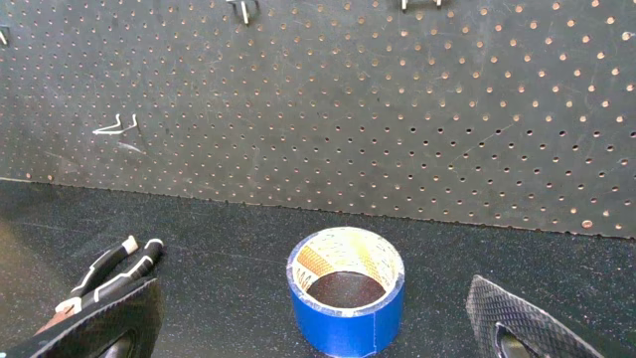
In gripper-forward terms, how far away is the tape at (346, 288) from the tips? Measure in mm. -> Approximately 139 mm.
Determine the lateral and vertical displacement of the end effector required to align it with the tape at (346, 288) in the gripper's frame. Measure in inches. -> 0.9 in right / 5.9 in down.
